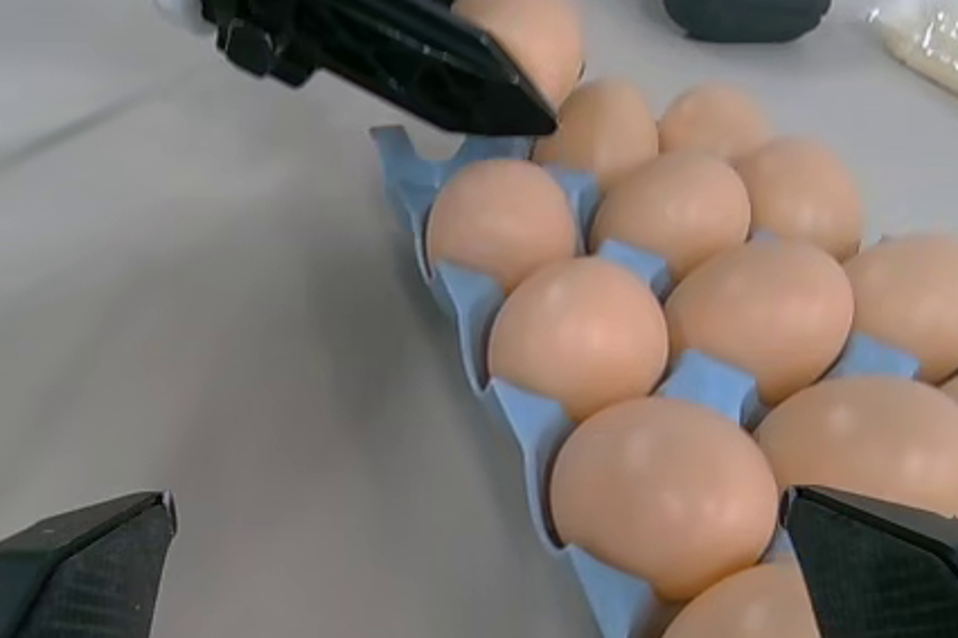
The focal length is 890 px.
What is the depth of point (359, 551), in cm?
20.3
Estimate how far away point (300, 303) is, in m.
0.266
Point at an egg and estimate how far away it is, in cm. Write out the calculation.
Pixel: (663, 492)
Opposite edges: (569, 437), (764, 546)
Size in pixels = √((764 − 569)² + (546 − 437)²) = 223 px
Real size ≈ 4.3 cm
Depth = focal length × real size / size in pixels = 890 × 4.3 / 223 = 17.2 cm
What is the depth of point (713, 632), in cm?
14.5
